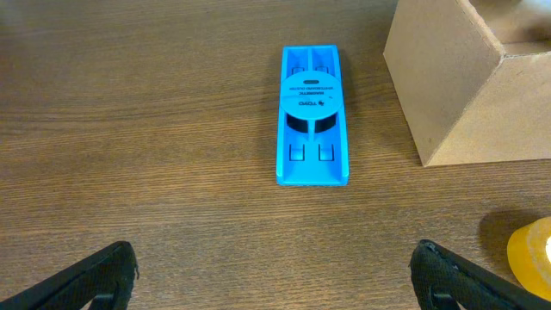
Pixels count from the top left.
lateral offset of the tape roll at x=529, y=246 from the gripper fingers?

0.148 m to the right

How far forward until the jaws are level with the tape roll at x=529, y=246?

0.052 m

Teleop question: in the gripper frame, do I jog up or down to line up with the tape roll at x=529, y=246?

down

